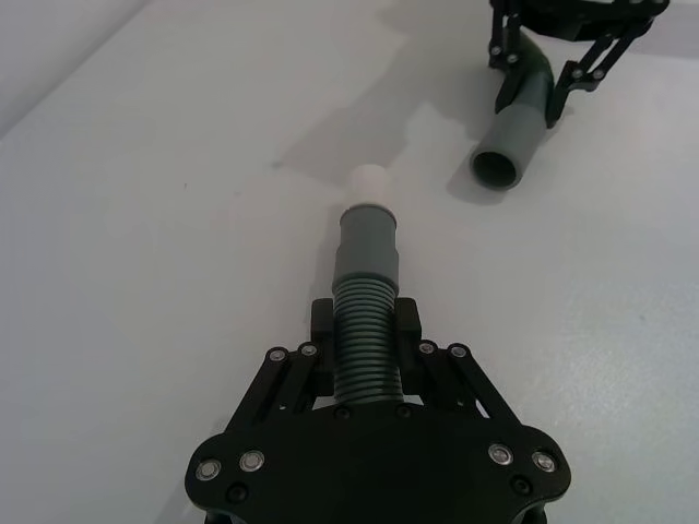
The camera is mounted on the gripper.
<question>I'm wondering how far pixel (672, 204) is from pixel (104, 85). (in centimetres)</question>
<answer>33.9</answer>
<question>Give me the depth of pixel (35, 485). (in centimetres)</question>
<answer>12.4</answer>
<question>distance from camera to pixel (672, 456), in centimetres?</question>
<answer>15.4</answer>
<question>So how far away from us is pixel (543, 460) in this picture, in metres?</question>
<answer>0.098</answer>
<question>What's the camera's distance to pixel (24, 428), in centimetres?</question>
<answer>13.3</answer>
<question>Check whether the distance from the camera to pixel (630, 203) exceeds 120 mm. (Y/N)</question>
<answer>Y.</answer>
